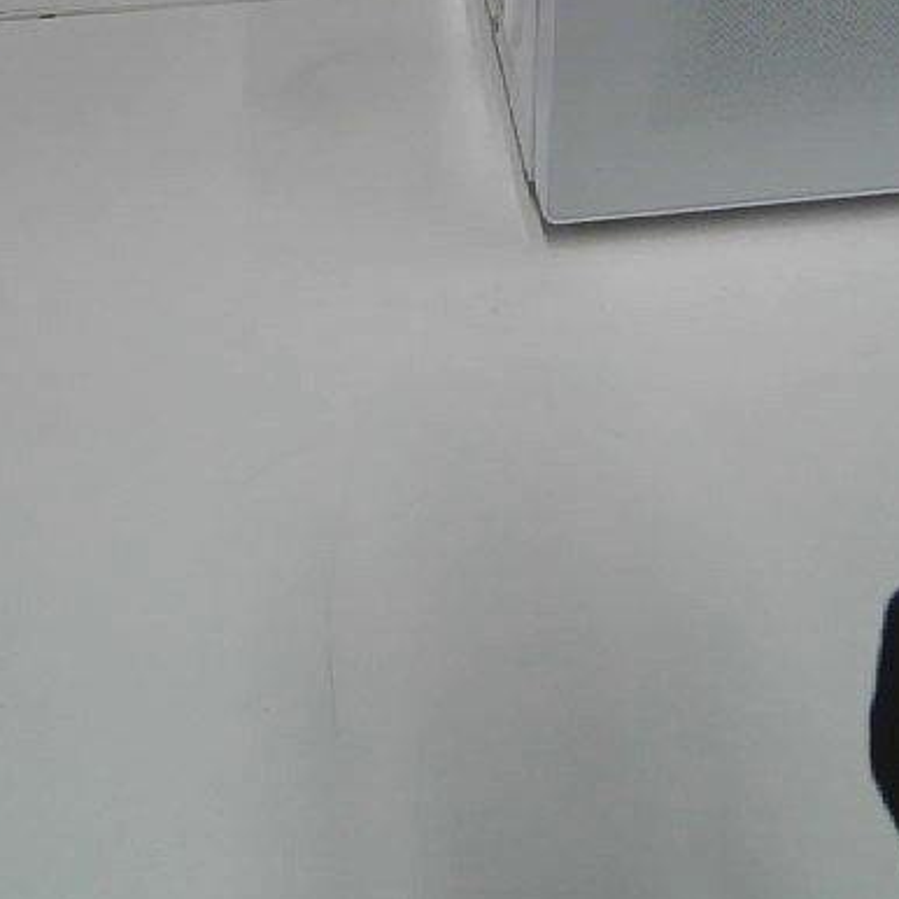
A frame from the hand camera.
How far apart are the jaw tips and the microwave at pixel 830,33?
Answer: 0.425 meters.
